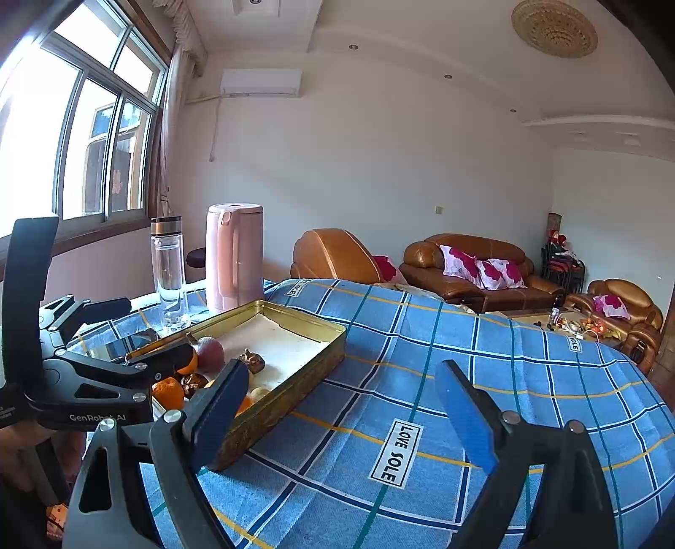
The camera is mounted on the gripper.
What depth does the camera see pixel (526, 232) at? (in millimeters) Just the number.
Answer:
3176
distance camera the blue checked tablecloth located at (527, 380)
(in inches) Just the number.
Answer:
13.0
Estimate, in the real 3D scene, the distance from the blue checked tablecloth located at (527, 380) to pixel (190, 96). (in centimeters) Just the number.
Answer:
315.0
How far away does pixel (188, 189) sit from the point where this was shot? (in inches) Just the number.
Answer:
84.0
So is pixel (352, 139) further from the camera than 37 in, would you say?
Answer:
Yes.
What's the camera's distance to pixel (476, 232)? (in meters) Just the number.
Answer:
2.977
